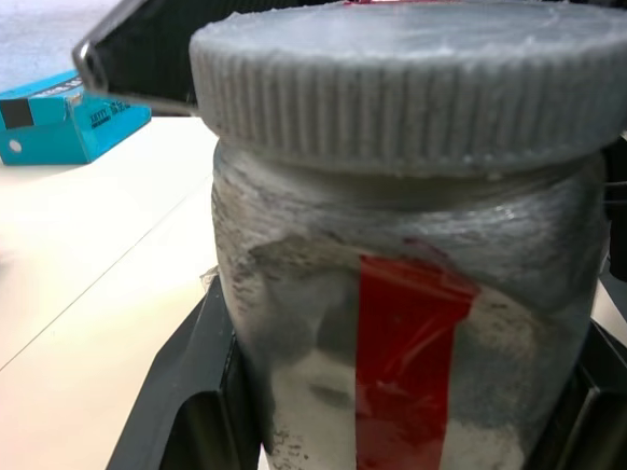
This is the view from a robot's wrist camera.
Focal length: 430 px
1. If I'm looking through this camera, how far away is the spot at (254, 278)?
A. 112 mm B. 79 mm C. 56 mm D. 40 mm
C
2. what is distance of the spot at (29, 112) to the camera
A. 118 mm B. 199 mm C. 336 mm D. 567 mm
D
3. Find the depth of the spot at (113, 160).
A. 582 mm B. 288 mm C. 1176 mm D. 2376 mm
A
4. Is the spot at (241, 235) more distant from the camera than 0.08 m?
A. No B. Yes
A
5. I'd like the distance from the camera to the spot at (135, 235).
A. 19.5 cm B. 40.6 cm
B
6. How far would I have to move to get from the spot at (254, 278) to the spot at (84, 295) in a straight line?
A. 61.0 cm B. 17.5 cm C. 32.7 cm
C
